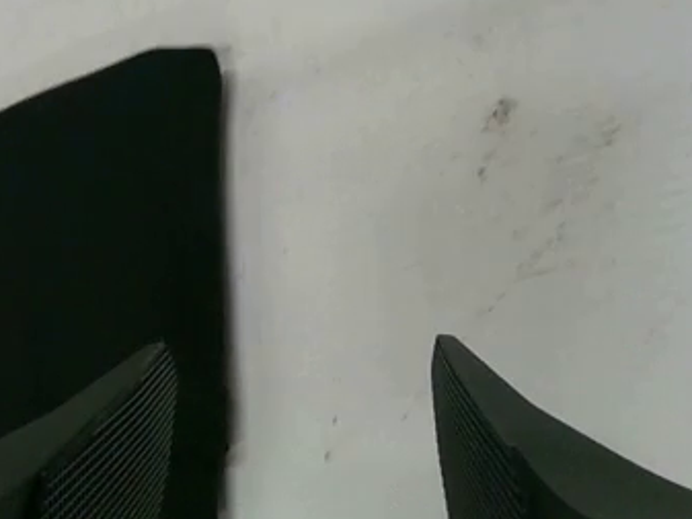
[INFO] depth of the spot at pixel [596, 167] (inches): 8.6
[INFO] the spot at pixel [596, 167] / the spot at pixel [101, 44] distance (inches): 8.8
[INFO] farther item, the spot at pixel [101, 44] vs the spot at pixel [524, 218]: spot at pixel [101, 44]
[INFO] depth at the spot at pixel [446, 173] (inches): 9.6
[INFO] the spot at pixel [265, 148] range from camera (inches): 11.1
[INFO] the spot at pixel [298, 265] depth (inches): 10.6
